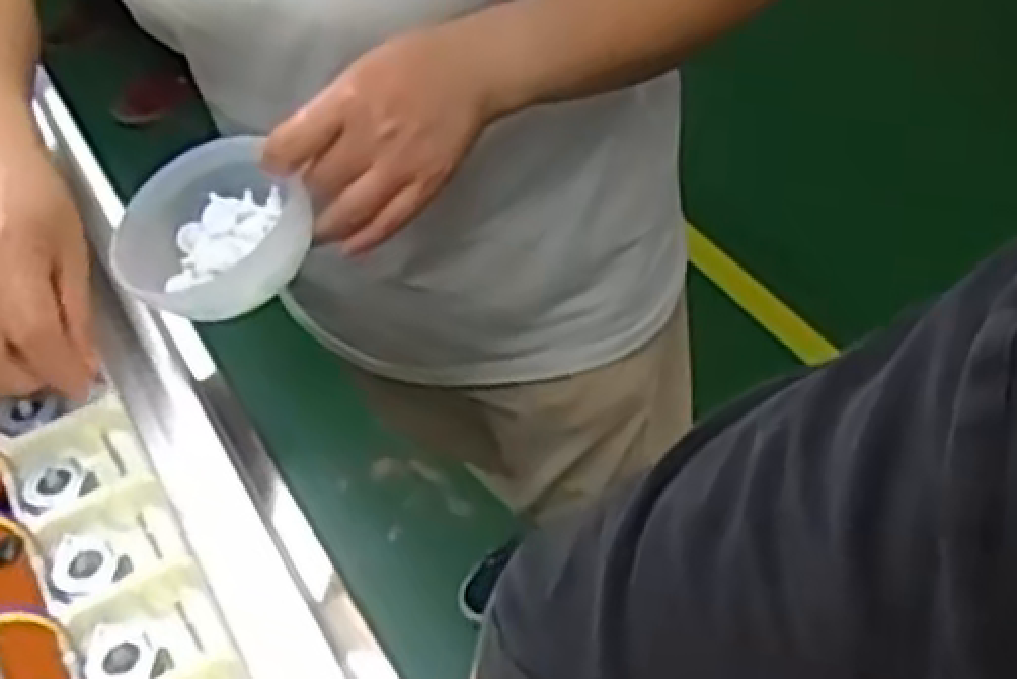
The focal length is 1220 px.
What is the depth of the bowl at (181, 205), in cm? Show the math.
Endpoints: (111, 237), (312, 236)
Real size: about 10.1 cm
Size in the image = sqrt((312 - 111)^2 + (237 - 236)^2) = 201 px
Depth = focal length * real size / size in the image = 1220 * 10.1 / 201 = 61.3 cm
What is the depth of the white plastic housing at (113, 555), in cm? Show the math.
Endpoints: (43, 577), (176, 521)
Real size: about 5.8 cm
Size in the image = sqrt((176 - 43)^2 + (577 - 521)^2) = 144 px
Depth = focal length * real size / size in the image = 1220 * 5.8 / 144 = 49.1 cm
